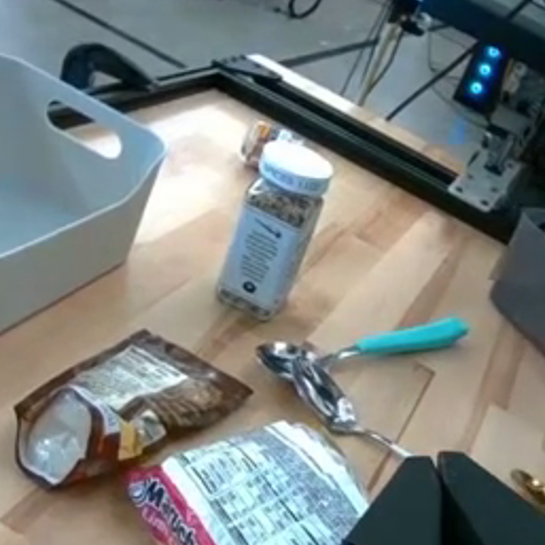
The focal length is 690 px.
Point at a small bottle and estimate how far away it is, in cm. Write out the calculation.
Location: (285, 198)
Edge pixels: (247, 310), (302, 145)
Apparent size = sqrt((302 - 247)^2 + (310 - 145)^2) = 174 px
True size ≈ 11.2 cm
Depth = focal length * true size / apparent size = 690 * 11.2 / 174 = 44.4 cm
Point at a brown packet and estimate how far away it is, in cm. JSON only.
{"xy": [143, 395], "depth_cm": 35.1}
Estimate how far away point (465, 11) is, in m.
1.096
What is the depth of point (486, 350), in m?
0.541
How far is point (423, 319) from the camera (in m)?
0.541
